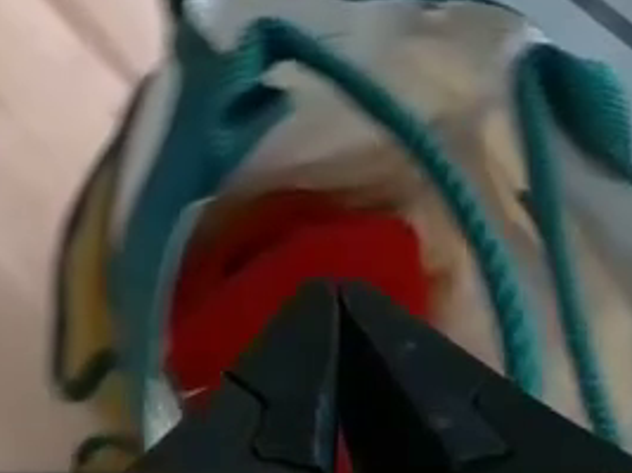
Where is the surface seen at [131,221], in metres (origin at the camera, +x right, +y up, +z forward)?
(-0.037, 0.003, 0.151)

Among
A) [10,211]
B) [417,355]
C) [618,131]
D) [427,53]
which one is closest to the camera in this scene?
[417,355]

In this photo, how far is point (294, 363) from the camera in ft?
0.255

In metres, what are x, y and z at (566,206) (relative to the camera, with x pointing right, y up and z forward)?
(0.054, 0.007, 0.168)

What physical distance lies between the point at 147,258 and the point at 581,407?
9.2 centimetres

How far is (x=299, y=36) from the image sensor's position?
0.165 metres

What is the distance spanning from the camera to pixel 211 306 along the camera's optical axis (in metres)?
0.207

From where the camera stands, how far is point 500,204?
0.654 feet

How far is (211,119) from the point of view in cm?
14.8

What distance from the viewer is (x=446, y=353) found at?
8.1 centimetres

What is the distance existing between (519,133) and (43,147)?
0.642 ft

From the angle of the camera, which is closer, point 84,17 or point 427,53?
point 427,53

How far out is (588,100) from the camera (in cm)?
17.2

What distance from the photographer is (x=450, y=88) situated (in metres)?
0.195

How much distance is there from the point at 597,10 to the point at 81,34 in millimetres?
1651

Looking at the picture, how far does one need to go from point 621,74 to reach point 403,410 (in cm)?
174.3

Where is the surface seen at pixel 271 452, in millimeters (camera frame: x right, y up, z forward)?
(-4, -17, 60)

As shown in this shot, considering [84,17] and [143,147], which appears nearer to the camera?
[143,147]

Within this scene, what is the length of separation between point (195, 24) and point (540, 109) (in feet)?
0.261

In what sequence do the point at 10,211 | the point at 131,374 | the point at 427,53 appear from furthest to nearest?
the point at 10,211 → the point at 427,53 → the point at 131,374

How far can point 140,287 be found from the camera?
5.73 inches

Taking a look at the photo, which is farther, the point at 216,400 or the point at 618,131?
the point at 618,131
